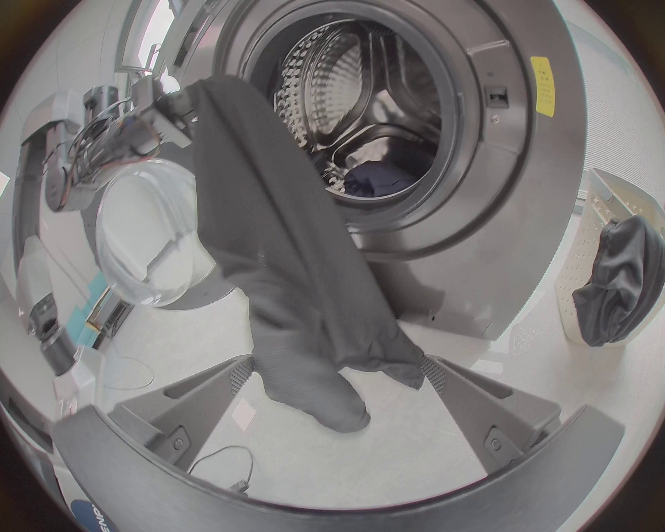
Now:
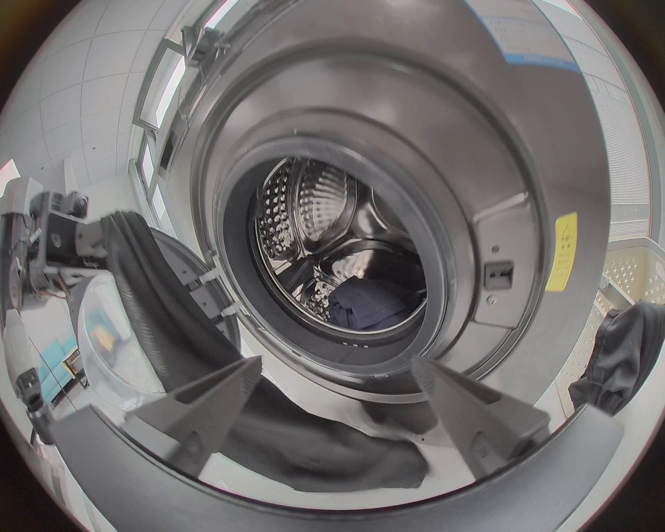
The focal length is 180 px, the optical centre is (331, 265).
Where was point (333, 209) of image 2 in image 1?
[346, 94]
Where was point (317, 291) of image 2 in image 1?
[332, 182]
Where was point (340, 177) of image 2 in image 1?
[354, 66]
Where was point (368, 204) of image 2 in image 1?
[383, 92]
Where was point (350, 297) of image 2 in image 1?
[367, 171]
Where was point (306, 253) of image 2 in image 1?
[318, 147]
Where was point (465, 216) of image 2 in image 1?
[463, 51]
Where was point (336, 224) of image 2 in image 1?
[350, 114]
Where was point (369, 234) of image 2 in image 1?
[383, 122]
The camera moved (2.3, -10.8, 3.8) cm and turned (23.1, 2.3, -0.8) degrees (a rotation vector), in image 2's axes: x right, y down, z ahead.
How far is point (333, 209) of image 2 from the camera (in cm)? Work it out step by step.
In image 1: (346, 94)
Lens distortion: too large to triangulate
Depth by eye ≈ 46.4 cm
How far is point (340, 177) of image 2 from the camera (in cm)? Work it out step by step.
In image 1: (354, 66)
Lens distortion: too large to triangulate
Depth by eye ≈ 41.4 cm
